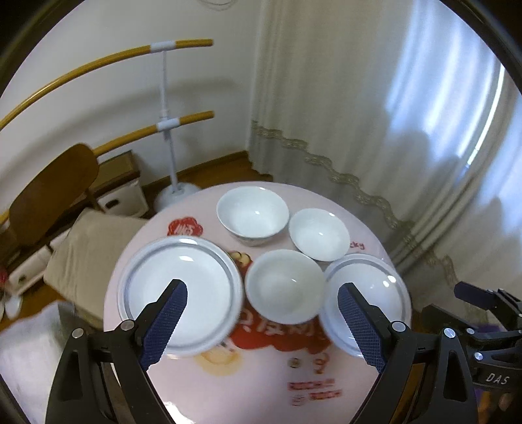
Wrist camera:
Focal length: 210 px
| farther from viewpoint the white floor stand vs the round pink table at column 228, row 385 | the white floor stand |
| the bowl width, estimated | 13.8 cm |
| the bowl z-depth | 35.0 cm |
